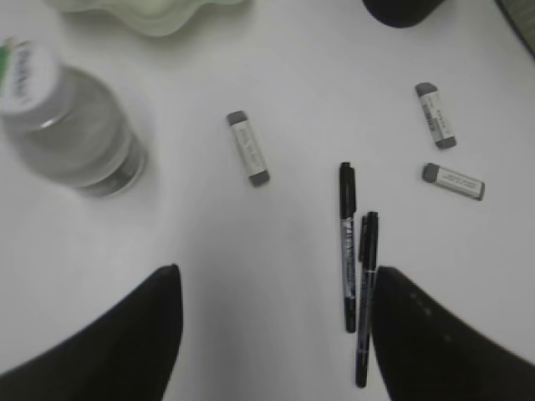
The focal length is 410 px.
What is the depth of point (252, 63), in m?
0.357
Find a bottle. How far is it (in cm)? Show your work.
Position in the image: (65, 125)
Opposite edges: (38, 173), (94, 77)
Size in pixels = √((94 - 38)² + (173 - 77)²) = 111 px
Real size ≈ 5.8 cm
Distance from the camera = focal length · real size / size in pixels = 410 · 5.8 / 111 = 21.4 cm
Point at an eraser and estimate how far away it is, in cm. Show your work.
Position in the image: (253, 160)
Opposite edges: (235, 111), (262, 184)
Size in pixels = √((262 - 235)² + (184 - 111)²) = 78 px
Real size ≈ 6.4 cm
Distance from the camera = focal length · real size / size in pixels = 410 · 6.4 / 78 = 33.6 cm
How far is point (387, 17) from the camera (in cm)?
37.9
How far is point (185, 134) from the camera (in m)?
0.338
